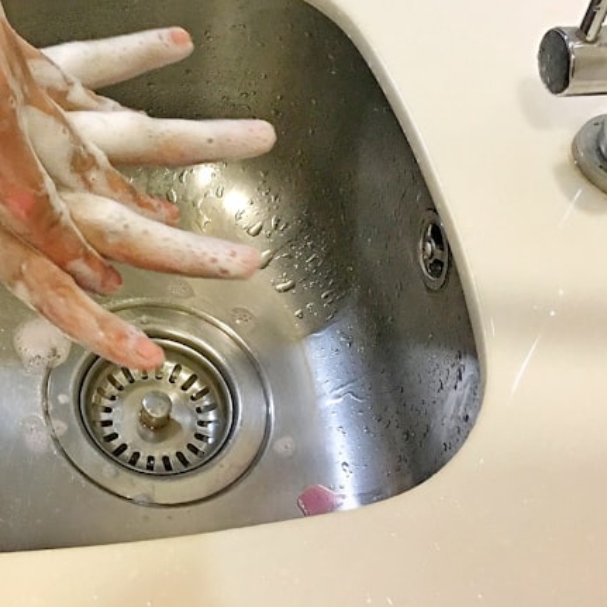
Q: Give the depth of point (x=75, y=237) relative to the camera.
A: 0.662m
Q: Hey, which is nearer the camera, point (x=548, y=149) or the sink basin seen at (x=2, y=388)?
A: point (x=548, y=149)
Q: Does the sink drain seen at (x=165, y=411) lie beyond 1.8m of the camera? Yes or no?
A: no
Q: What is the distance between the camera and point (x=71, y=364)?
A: 0.795m
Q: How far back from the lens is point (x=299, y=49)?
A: 0.796m
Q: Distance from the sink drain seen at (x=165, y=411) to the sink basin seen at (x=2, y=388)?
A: 0.080m
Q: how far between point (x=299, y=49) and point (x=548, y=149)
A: 0.158m
